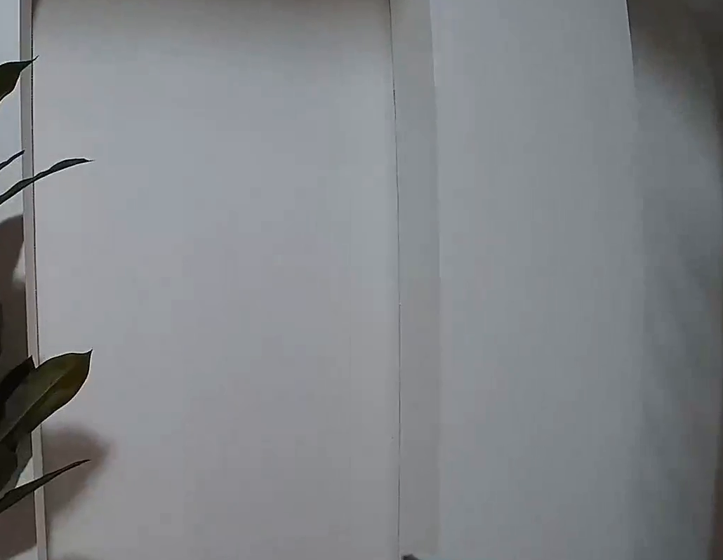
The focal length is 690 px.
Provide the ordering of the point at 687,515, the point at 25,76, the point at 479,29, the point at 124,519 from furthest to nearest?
the point at 687,515 → the point at 479,29 → the point at 124,519 → the point at 25,76

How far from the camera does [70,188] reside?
1.335 m

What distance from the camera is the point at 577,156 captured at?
5.071ft

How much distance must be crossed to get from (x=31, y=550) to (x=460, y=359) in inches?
35.82

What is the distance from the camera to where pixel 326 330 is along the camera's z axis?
4.972 feet

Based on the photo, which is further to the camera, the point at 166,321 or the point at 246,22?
the point at 246,22

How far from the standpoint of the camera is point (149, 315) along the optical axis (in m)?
1.377

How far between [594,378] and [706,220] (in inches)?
26.89

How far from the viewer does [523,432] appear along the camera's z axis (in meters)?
1.465

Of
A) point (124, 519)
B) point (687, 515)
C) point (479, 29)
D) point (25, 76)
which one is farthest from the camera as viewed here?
point (687, 515)

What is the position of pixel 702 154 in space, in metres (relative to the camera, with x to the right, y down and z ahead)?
(0.908, -0.338, 1.943)

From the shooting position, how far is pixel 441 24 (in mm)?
1445

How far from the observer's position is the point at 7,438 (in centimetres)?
104.7

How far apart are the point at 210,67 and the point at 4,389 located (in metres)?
0.801

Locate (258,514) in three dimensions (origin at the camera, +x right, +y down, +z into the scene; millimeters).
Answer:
(-205, 505, 1438)

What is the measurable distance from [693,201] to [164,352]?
4.669 ft

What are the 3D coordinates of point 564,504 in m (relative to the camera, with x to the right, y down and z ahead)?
(0.446, 0.471, 1.496)

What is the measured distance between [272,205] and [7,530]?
2.806 feet

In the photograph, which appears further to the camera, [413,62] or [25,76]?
[413,62]

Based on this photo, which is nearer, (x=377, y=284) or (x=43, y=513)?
(x=43, y=513)

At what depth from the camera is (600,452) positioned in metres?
1.535

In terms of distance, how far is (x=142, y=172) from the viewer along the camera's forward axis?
1.391 metres

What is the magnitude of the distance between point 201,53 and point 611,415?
1.167 m
